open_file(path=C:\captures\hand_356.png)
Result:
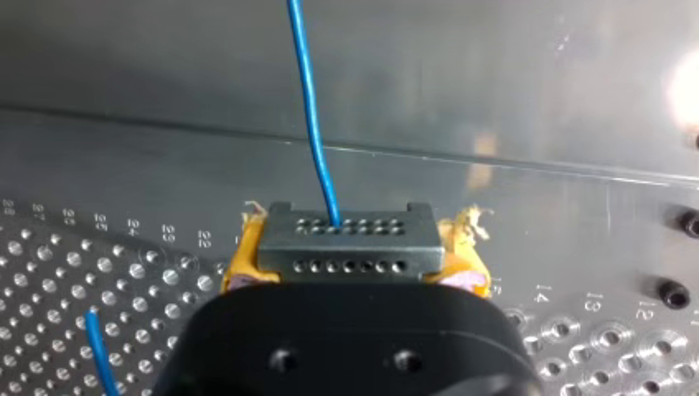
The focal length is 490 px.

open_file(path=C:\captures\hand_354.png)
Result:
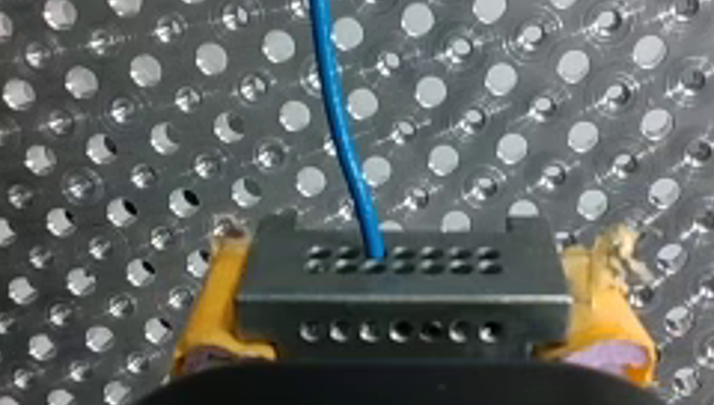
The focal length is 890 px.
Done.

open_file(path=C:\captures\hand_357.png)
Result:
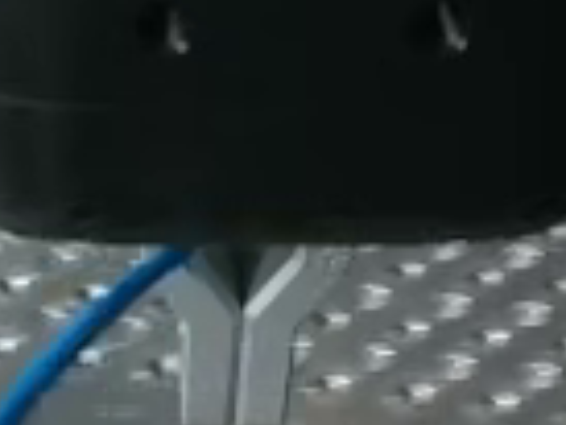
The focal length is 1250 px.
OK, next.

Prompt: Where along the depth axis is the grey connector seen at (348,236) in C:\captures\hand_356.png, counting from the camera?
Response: 11.6 centimetres

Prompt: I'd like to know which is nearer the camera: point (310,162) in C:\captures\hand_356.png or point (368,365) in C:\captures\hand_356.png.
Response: point (368,365) in C:\captures\hand_356.png

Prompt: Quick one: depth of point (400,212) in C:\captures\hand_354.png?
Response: 26.5 centimetres

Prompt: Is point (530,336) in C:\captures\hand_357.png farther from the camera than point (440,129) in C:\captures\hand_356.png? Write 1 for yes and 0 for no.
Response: 1

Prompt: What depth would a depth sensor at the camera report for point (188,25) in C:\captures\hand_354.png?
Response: 25.7 centimetres

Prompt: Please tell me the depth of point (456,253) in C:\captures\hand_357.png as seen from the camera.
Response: 33.9 centimetres

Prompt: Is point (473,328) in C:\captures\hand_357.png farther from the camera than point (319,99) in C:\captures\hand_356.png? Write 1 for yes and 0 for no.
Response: 1

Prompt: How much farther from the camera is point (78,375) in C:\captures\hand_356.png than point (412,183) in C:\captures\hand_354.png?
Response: 3.9 centimetres

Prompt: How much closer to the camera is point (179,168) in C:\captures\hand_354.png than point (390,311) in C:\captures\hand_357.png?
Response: 5.0 centimetres

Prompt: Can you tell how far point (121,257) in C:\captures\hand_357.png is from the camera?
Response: 32.1 centimetres

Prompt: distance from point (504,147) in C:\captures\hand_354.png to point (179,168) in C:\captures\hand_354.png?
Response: 9.7 centimetres

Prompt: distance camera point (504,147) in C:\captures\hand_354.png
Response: 25.4 centimetres

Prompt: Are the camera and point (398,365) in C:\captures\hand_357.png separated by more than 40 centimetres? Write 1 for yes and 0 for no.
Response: 0

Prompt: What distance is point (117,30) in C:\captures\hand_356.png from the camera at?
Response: 22.5 centimetres

